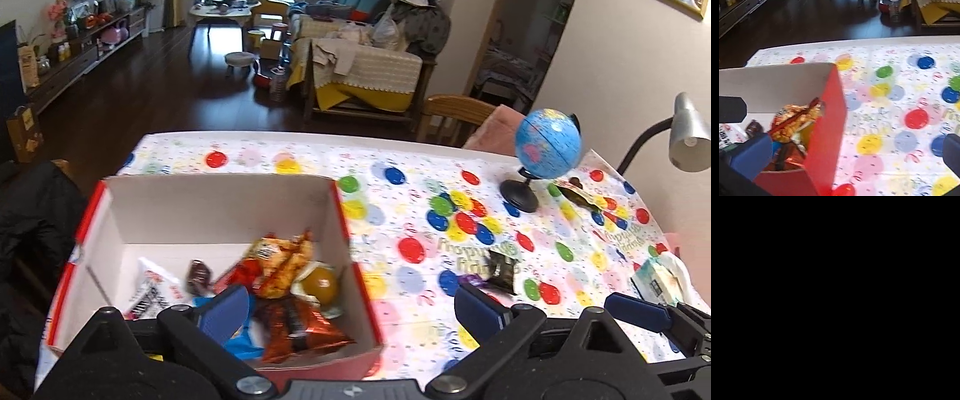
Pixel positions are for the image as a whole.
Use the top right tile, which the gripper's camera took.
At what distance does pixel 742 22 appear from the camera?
3.187m

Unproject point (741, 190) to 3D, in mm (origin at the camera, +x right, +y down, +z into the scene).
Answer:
(-28, 26, 68)

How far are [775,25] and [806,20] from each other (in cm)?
36.9

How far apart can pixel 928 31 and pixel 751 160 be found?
2.192 m

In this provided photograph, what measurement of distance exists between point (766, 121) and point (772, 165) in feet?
0.569

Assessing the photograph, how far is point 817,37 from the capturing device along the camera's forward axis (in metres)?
2.494

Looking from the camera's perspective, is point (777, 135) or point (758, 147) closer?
point (758, 147)

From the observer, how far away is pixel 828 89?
376 mm

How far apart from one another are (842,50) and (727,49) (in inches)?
93.16

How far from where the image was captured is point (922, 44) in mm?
628

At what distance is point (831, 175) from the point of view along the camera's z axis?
0.363m

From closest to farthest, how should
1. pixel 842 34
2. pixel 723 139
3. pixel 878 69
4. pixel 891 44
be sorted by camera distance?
pixel 723 139 < pixel 878 69 < pixel 891 44 < pixel 842 34

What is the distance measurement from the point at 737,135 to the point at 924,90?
36.3cm

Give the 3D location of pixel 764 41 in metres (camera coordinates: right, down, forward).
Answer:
(-0.794, -0.571, 2.635)

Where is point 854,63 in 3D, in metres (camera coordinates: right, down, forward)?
(0.034, -0.080, 0.612)

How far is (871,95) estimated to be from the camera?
51.3 centimetres

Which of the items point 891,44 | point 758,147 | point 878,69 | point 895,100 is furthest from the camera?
point 891,44

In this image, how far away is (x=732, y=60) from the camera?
2446 millimetres

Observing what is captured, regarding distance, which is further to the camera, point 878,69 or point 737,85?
point 878,69

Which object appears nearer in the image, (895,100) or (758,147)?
(758,147)

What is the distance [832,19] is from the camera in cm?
276.6

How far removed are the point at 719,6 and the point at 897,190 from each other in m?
2.953

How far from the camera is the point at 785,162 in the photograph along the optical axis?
34.2 centimetres
